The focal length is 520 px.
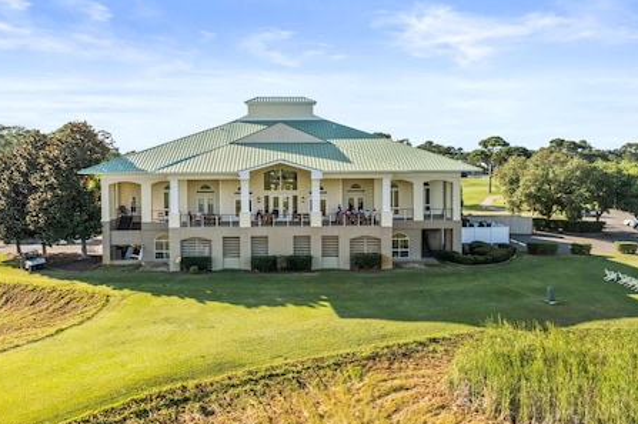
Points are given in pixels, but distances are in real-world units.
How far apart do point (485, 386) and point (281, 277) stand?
582 inches

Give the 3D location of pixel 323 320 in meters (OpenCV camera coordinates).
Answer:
(0.14, 4.38, 21.15)

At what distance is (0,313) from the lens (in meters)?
24.0

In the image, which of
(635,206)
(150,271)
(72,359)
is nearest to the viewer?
(72,359)

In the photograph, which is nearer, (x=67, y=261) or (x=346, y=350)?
(x=346, y=350)

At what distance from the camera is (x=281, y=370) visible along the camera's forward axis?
16.5 m

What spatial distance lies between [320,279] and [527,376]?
14.5m

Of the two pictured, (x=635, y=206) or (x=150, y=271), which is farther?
(x=635, y=206)

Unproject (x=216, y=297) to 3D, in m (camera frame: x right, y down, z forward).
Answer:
(-4.93, 4.08, 24.52)

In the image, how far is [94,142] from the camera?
117 ft

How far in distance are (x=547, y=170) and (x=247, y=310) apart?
3895 cm

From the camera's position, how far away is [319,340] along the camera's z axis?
18.9 m

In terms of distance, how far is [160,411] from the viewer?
46.3ft

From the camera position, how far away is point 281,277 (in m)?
28.3

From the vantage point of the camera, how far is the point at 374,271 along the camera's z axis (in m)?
30.0

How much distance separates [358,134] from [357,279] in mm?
13516

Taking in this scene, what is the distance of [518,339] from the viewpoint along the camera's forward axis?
54.9ft

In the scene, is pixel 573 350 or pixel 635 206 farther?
pixel 635 206

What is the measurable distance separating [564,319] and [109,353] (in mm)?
17619

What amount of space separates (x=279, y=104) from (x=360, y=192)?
1009cm

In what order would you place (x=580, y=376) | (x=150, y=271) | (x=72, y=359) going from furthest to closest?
(x=150, y=271)
(x=72, y=359)
(x=580, y=376)

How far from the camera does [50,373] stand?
15776mm

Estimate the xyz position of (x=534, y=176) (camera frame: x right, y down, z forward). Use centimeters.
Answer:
(2031, -342, 5071)
